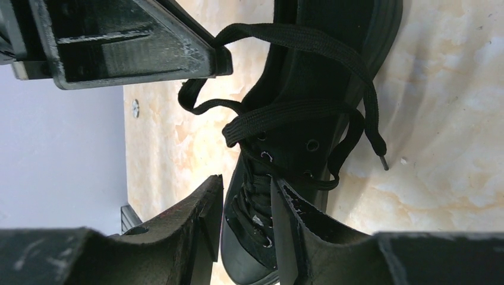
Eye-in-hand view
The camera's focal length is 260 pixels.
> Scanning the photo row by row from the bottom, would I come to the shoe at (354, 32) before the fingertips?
No.
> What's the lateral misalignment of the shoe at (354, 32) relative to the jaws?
Right by 0.054m.
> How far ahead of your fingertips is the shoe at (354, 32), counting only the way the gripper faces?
0.041m.
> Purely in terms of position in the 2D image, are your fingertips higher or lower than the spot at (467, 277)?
Higher.
